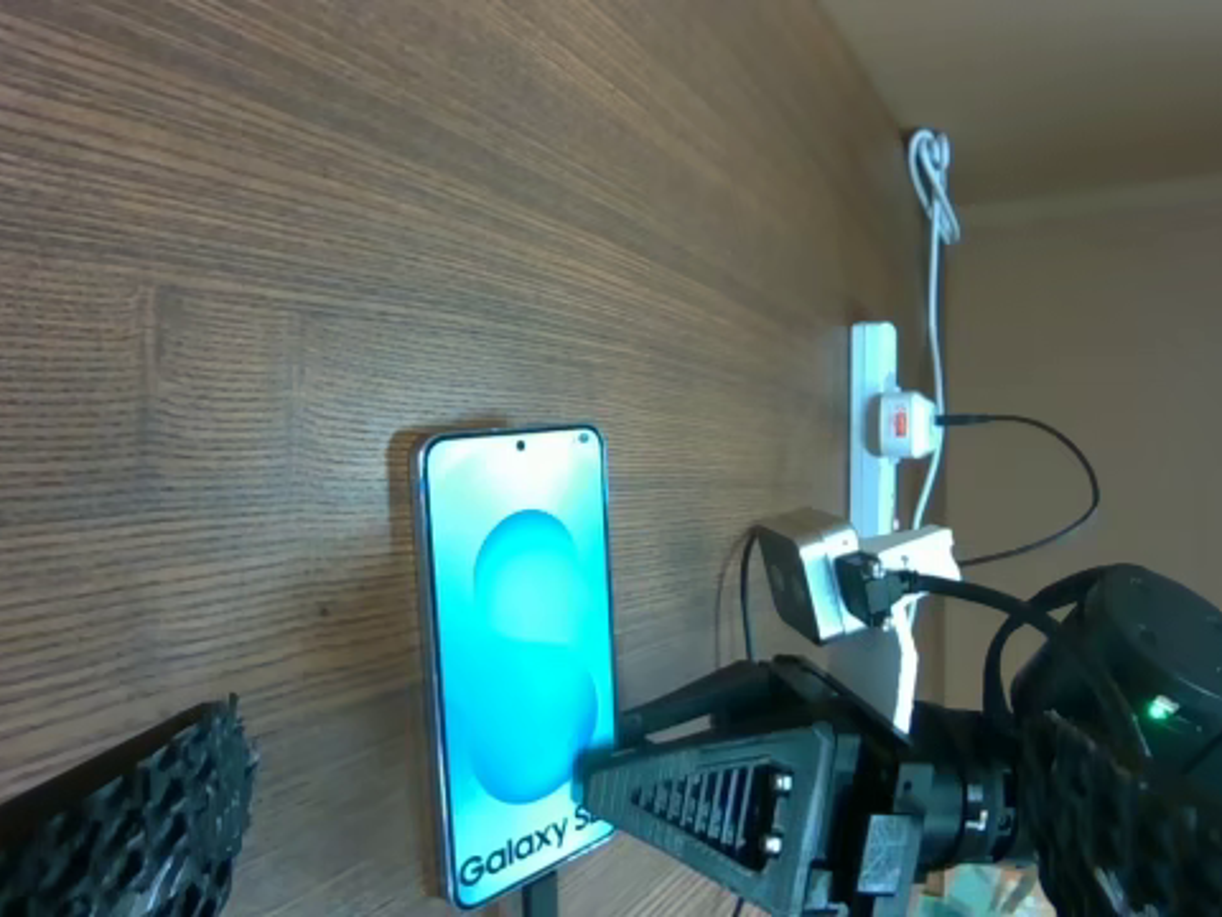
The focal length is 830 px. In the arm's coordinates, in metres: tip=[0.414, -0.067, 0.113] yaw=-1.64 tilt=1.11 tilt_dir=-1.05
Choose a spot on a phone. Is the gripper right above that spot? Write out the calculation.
Phone: at (510, 495)
Going straight down, the gripper lands at: (82, 647)
Offset right in the image ≈ 0.121 m
Offset up in the image ≈ 0.032 m
Image right, in the arm's axes = (cos(yaw), sin(yaw)) = (cos(-1.64), sin(-1.64)) = (-0.069, -0.998)
Image up, in the arm's axes = (-sin(yaw), cos(yaw)) = (0.998, -0.069)
Move = offset right * image right + offset up * image up = 0.121 * (-0.069, -0.998) + 0.032 * (0.998, -0.069) = (0.024, -0.123) m
New position = tip + move = (0.414, -0.067) + (0.024, -0.123) = (0.438, -0.190) m
Length of the move = sqrt(0.024^2 + (-0.123)^2) = 0.125 m
Lined up (within 0.02 m)? 0.125 >= 0.02, so no
